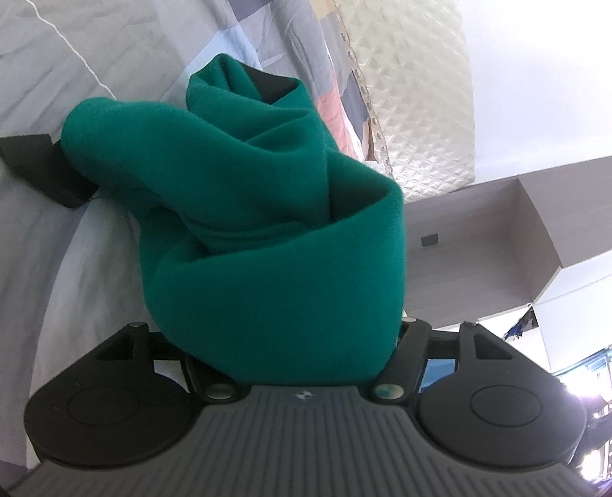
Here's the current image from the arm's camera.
Q: Depth of point column 369, row 82 from the viewer? Answer in millimeters.
A: 679 millimetres
Q: Distance of point column 442, row 170 from the lens? Answer in millimeters.
A: 949 millimetres
Q: Point column 505, row 178 nearer to the lens than point column 331, row 392?
A: no
Q: Pick the nearer of point column 223, row 444 and point column 230, row 363.
A: point column 223, row 444
Q: Checking: how far is point column 410, row 308 from my camera right now? Answer in millimeters.
A: 1361 millimetres
Q: how far is it point column 223, row 444 to point column 410, row 308
Answer in millimeters.
A: 1451 millimetres
Q: dist point column 230, row 363 to point column 505, row 178? Answer in millimeters.
A: 1353 millimetres
